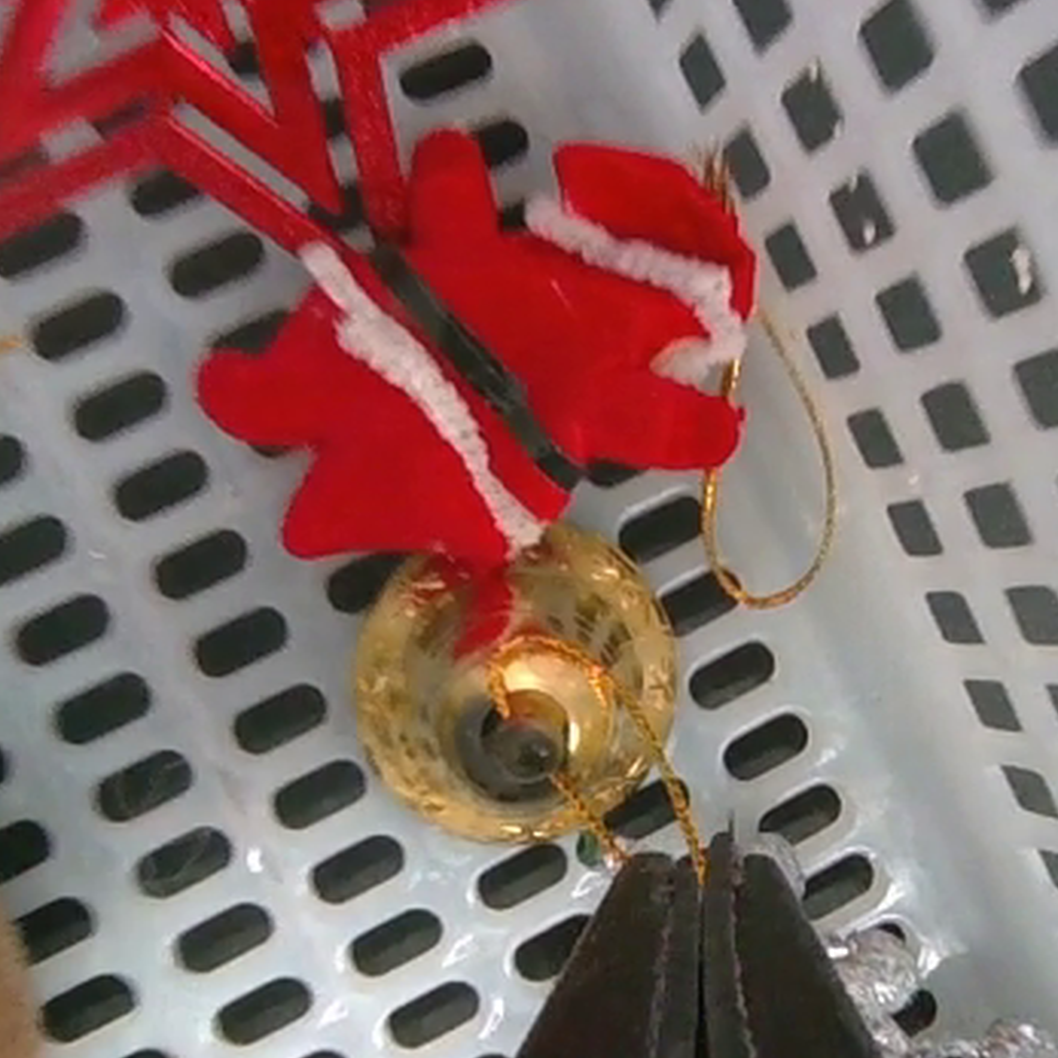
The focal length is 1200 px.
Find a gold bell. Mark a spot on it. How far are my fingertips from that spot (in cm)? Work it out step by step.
Where the fingertips would meet: at (709, 917), depth ≈ 9.6 cm
Gold bell: at (471, 766), depth ≈ 11.0 cm
Forward = object depth − fingertip depth = 11.0 − 9.6 = 1.4 cm
Right of the fingertips ≈ -2.2 cm
Down from the fingertips ≈ -0.9 cm
Distance = √(forward² + right² + down²) = √(1.4² + (-2.2)² + (-0.9)²) = 2.8 cm
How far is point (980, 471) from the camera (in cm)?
11.3
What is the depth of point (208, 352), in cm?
13.0
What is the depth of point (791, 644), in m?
0.142
